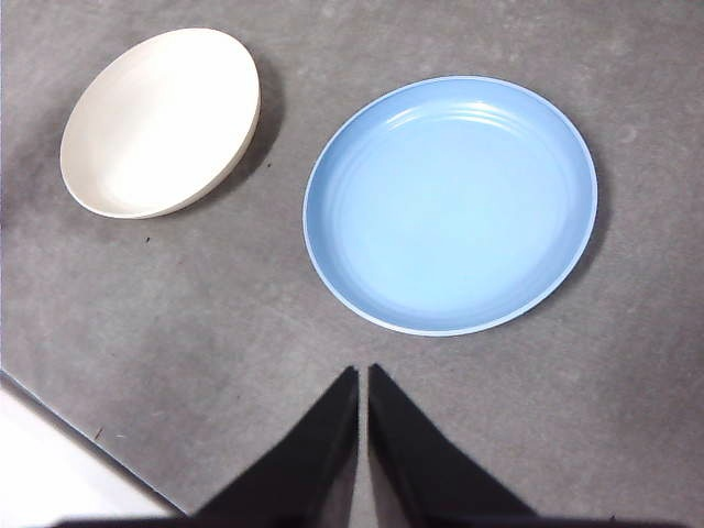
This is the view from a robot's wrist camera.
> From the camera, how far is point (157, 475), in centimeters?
34.9 centimeters
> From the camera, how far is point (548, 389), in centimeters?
30.4 centimeters
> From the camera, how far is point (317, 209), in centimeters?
37.0 centimeters
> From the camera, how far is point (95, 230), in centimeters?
45.1 centimeters
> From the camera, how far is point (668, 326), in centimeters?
29.9 centimeters
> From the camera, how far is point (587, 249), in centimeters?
33.0 centimeters
